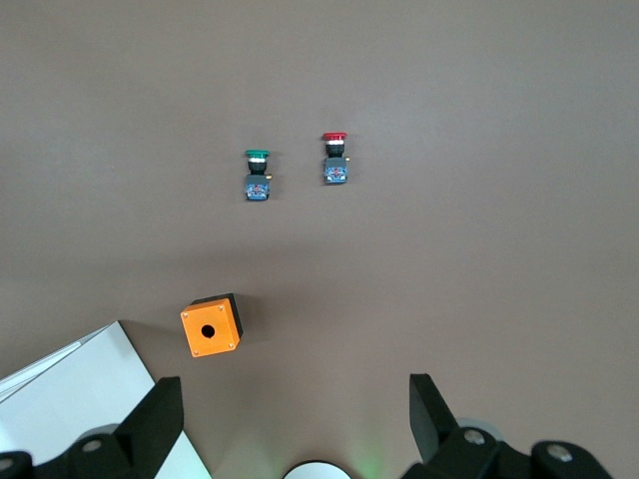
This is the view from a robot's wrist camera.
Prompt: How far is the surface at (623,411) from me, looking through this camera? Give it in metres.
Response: 0.693 metres

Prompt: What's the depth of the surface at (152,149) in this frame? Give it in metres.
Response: 0.628 metres

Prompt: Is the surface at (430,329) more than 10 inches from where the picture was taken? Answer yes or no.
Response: yes

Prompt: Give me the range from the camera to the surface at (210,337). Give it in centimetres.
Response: 61.6 centimetres

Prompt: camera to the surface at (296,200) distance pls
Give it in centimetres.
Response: 63.9 centimetres

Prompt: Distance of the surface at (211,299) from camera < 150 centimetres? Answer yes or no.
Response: yes

